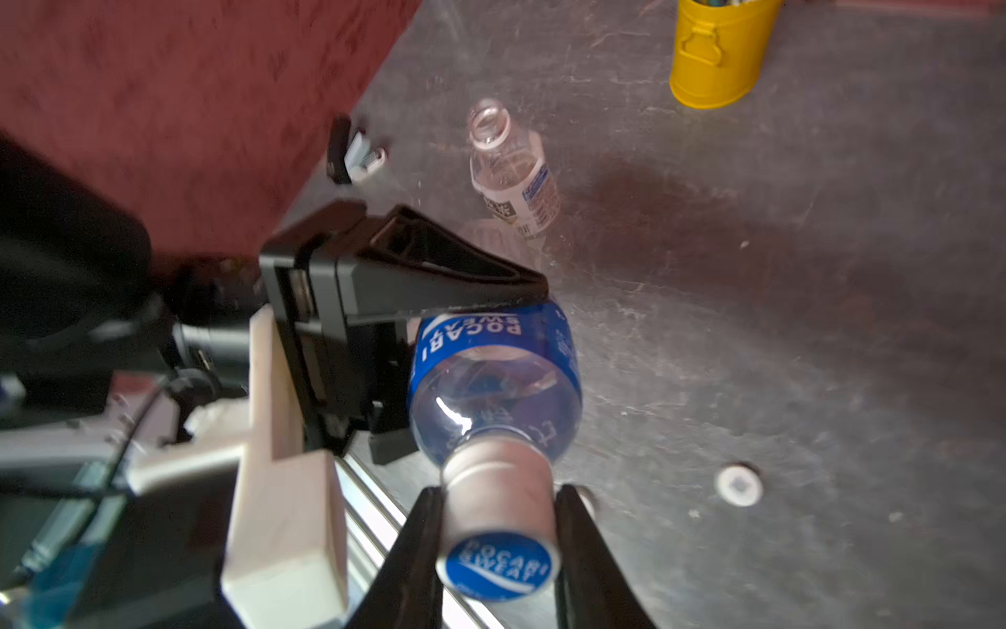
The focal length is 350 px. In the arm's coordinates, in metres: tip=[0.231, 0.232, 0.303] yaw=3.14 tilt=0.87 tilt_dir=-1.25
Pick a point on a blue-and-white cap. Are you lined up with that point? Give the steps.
Blue-and-white cap: at (497, 544)
Going straight down, the gripper lands at: (499, 509)
Offset right in the picture ≈ 0.005 m
Offset up in the picture ≈ -0.004 m
Picture right, in the arm's axes = (cos(yaw), sin(yaw)) = (cos(3.14), sin(3.14)) = (-1.000, 0.002)
Picture up, in the arm's axes = (-sin(yaw), cos(yaw)) = (-0.002, -1.000)
Move = offset right × picture right + offset up × picture up = 0.005 × (-1.000, 0.002) + (-0.004) × (-0.002, -1.000) = (-0.005, 0.004) m
Target = tip + move = (0.231, 0.232) + (-0.005, 0.004) = (0.226, 0.236) m
Length of the move = √((-0.005)² + 0.004²) = 0.006 m
Lined up (within 0.02 m)? 0.006 < 0.02, so yes
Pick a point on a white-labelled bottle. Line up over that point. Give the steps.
White-labelled bottle: at (514, 174)
Going straight down, the gripper lands at: (499, 509)
Offset right in the picture ≈ -0.030 m (measured parallel to the ground, though from here the point appears right of the landing spot)
Offset up in the picture ≈ 0.195 m
Picture right, in the arm's axes = (cos(yaw), sin(yaw)) = (cos(3.14), sin(3.14)) = (-1.000, 0.002)
Picture up, in the arm's axes = (-sin(yaw), cos(yaw)) = (-0.002, -1.000)
Move = offset right × picture right + offset up × picture up = -0.030 × (-1.000, 0.002) + 0.195 × (-0.002, -1.000) = (0.030, -0.195) m
Target = tip + move = (0.231, 0.232) + (0.030, -0.195) = (0.261, 0.037) m
Length of the move = √(0.030² + (-0.195)²) = 0.197 m
Lined up already (within 0.02 m)? 0.197 ≥ 0.02, so no
